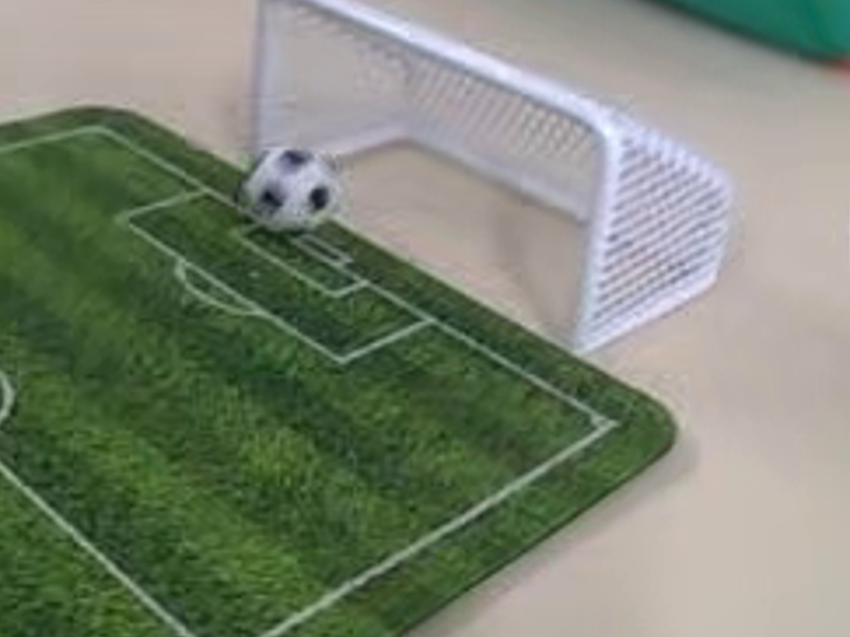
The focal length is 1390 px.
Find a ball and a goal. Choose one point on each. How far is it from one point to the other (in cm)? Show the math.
Ball: pixel (292, 190), depth ≈ 34.3 cm
Goal: pixel (494, 155), depth ≈ 39.3 cm
Difference in the image plane ≈ 5.6 cm
Depth difference = 39.3 − 34.3 = 5.0 cm
Straight-line distance = √(difference in the image plane² + depth difference²) = √(5.6² + 5.0²) = 7.5 cm
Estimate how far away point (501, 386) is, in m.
0.29
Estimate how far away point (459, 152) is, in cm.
39.7
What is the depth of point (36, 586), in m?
0.22
